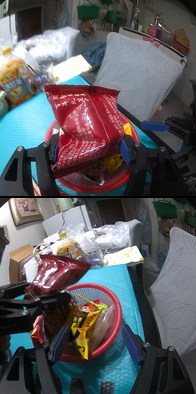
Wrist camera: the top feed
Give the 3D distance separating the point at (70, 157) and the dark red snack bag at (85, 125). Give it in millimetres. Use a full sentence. Measured in 3D, the distance from the point at (70, 157) to the dark red snack bag at (85, 125) is 30 millimetres.
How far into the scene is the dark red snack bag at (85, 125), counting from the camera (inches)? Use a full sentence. From the viewpoint of this photo, the dark red snack bag at (85, 125) is 2.9 inches away.
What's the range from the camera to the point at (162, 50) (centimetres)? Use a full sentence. The camera sees the point at (162, 50) at a depth of 96.1 centimetres.
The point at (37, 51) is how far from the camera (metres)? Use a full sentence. From the lens, the point at (37, 51) is about 0.417 metres away.
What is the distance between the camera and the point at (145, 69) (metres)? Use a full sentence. Looking through the camera, the point at (145, 69) is about 0.420 metres away.
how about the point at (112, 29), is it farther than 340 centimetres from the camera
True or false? false
